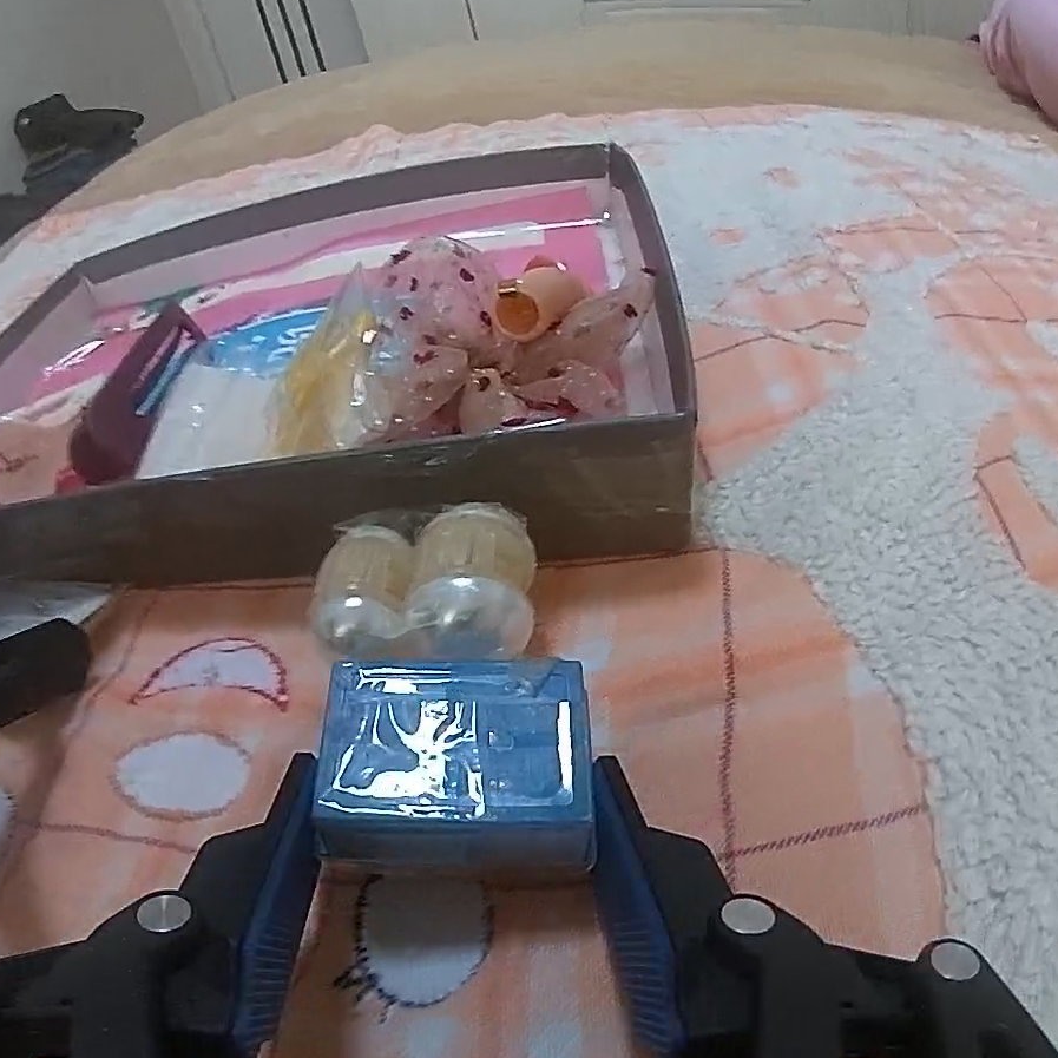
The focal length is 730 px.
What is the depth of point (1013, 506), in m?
0.14
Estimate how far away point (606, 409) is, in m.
0.17
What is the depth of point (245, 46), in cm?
247.6
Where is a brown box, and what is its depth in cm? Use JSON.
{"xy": [595, 484], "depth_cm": 15.2}
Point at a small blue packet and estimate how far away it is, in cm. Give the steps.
Position in the image: (445, 767)
Edges: (318, 767), (590, 764)
Size in pixels = √((590 − 318)² + (767 − 764)²) = 272 px
Actual size ≈ 4.0 cm
Depth = focal length × actual size ÷ size in pixels = 730 × 4.0 ÷ 272 = 10.7 cm
